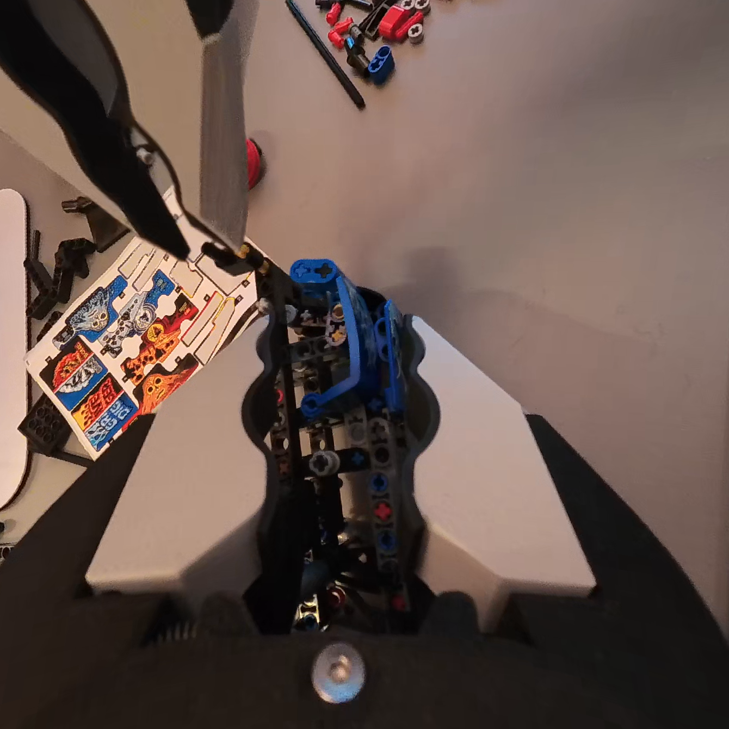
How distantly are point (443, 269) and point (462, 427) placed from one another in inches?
4.79

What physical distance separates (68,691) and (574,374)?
0.17 metres

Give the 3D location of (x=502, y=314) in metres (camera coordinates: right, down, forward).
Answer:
(0.057, -0.021, 0.186)

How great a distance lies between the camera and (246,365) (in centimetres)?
10.7

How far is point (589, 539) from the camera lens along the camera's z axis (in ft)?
0.23

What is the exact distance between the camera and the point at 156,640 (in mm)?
57

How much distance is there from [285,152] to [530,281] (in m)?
0.15

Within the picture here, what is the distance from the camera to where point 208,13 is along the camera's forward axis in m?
0.08

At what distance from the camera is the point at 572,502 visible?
0.246 ft

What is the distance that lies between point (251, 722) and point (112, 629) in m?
0.02

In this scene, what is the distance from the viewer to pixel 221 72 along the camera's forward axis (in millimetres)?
87

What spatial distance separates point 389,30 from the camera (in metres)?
0.23

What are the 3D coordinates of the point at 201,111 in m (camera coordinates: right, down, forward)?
(-0.034, -0.053, 0.091)

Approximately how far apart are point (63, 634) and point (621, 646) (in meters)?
0.07

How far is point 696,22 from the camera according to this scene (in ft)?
0.61

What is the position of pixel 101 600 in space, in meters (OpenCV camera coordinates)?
(-0.036, 0.032, 0.058)

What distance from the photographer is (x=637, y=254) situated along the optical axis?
0.17m
